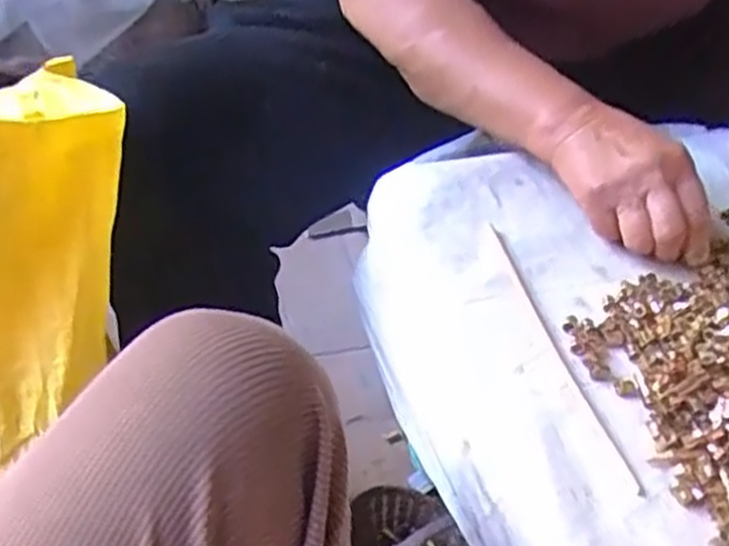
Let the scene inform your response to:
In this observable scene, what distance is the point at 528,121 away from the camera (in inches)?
23.94

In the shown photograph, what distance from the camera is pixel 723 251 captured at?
60.6 cm

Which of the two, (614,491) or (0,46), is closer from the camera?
(614,491)

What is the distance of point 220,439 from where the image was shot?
0.323m

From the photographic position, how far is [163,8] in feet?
4.544

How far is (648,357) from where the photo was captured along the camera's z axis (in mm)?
507

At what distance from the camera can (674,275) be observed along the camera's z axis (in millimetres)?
568

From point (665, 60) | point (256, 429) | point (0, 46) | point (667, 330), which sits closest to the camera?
point (256, 429)

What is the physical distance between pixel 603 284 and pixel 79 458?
0.369 meters

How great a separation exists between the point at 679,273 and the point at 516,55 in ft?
0.660

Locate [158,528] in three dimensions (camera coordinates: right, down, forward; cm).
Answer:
(-8.0, 10.0, 31.5)

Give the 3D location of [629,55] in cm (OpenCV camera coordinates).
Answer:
(23.9, -19.6, 72.8)

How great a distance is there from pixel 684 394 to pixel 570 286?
10.8 centimetres

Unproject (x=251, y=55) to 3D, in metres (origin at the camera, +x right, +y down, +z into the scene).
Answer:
(-0.101, -0.195, 0.722)

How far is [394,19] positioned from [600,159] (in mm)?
201

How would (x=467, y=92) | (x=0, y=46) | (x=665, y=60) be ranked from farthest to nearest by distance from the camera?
1. (x=0, y=46)
2. (x=665, y=60)
3. (x=467, y=92)

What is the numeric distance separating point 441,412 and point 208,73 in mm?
368

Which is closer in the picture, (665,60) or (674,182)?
(674,182)

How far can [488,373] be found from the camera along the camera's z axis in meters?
0.487

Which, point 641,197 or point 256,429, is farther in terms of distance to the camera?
point 641,197

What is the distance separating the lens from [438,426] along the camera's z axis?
1.653ft

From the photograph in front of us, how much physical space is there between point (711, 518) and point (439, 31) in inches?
15.60

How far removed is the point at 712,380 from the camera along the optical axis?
1.585 ft
